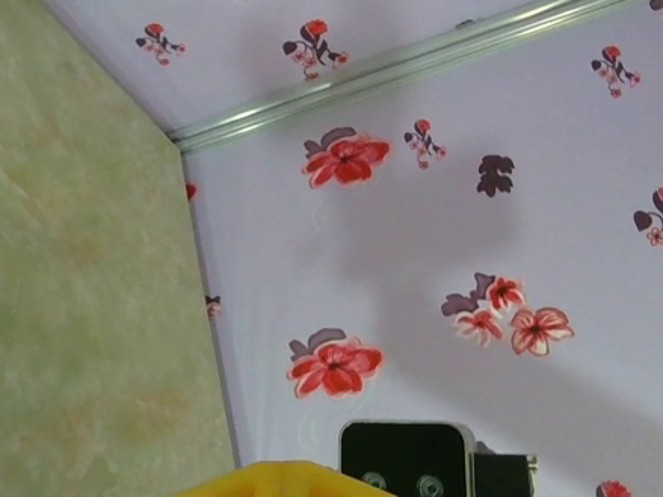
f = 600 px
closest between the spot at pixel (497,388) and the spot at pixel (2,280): the spot at pixel (2,280)
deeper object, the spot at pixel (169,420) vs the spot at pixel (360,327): the spot at pixel (360,327)
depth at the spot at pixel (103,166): 56cm
